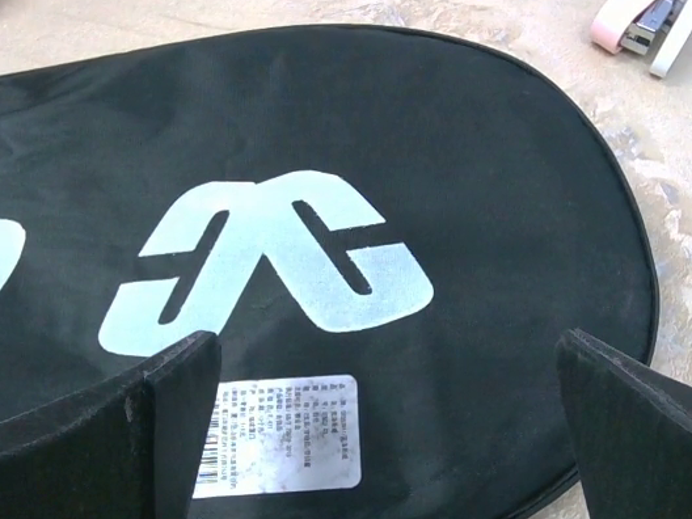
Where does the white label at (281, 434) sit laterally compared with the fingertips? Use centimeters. Left by 3.3 centimeters.
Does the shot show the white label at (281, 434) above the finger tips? No.
